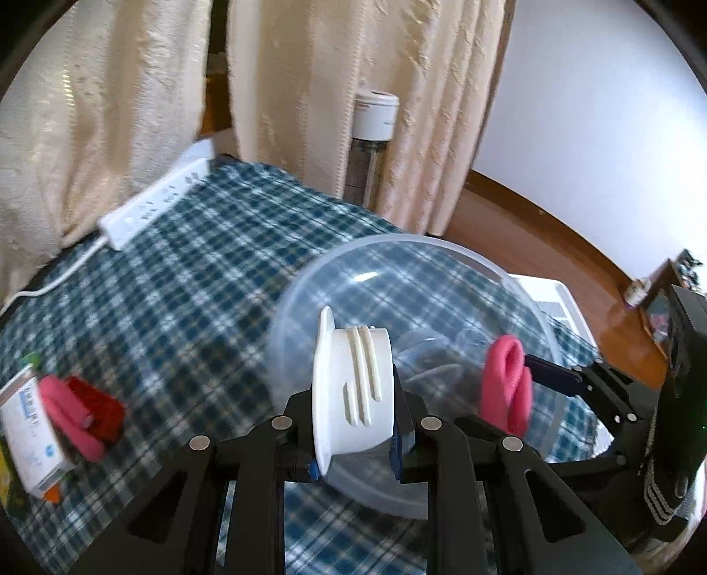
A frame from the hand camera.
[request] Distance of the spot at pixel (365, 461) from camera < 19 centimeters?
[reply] Yes.
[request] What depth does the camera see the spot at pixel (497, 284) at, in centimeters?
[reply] About 24.6 centimeters.
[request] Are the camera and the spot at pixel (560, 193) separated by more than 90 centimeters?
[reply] Yes.
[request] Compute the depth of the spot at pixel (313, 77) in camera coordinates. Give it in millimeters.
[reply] About 330 millimeters.
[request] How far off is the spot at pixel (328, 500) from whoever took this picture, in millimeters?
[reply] About 131 millimeters.
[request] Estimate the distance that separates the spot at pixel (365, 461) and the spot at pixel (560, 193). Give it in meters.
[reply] About 2.559 meters.
